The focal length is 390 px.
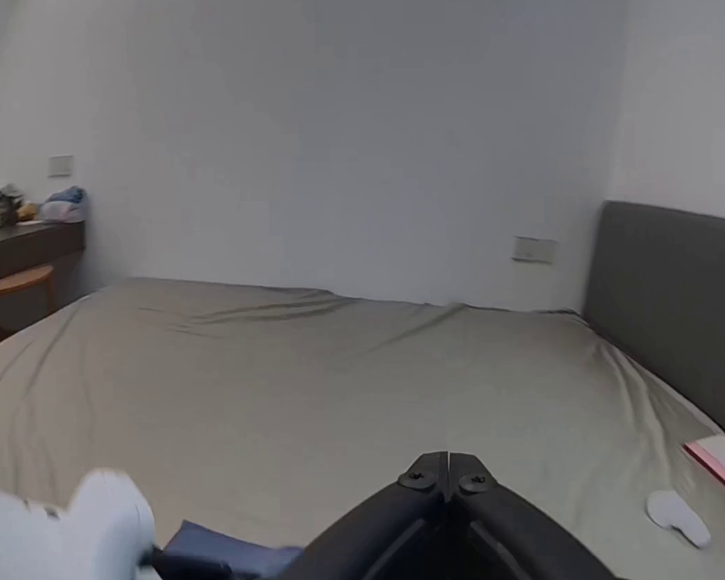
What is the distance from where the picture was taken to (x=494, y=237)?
1.457m

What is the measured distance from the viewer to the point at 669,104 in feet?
3.070

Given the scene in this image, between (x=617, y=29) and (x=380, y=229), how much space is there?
133.2cm

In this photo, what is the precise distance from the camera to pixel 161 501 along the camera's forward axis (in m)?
0.512

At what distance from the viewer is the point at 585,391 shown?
0.865 metres

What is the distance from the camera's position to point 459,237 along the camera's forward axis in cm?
147.1

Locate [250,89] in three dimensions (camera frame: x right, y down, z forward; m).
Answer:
(-0.463, -0.765, 1.386)

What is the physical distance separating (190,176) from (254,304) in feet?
1.981

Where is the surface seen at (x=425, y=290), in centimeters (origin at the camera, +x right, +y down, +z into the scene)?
(24.6, 0.3, 153.9)

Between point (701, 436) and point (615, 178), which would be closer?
point (701, 436)

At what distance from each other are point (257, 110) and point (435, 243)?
86.8 cm

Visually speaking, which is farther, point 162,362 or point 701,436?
point 162,362

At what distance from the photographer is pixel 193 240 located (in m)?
1.562

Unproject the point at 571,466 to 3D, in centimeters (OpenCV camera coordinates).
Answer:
(37.1, 33.0, 60.6)

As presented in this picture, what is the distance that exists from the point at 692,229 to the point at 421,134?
3.229 ft

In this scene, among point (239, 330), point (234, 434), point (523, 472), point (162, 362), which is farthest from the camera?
point (239, 330)

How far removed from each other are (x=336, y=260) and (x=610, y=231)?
1.060 m

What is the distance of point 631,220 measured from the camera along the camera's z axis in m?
1.117

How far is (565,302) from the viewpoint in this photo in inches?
59.11

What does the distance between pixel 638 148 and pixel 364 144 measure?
3.383 ft

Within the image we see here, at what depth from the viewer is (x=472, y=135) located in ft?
4.472

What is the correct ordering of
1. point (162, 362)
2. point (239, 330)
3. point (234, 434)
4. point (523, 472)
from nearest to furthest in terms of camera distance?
point (523, 472)
point (234, 434)
point (162, 362)
point (239, 330)

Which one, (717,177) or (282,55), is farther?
(282,55)
